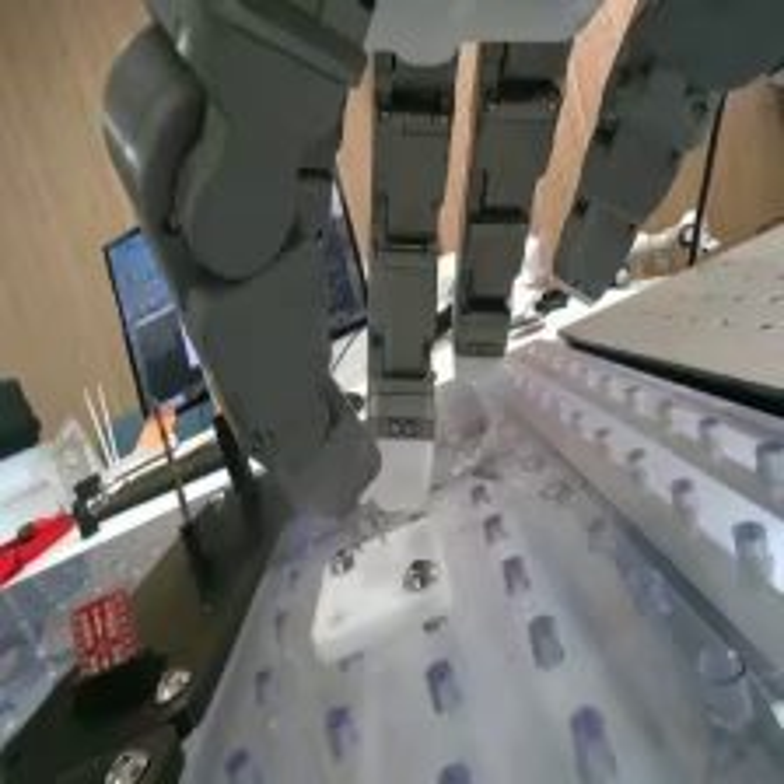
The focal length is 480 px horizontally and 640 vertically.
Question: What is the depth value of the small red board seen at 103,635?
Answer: 6 inches

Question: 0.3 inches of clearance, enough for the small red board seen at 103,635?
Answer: No

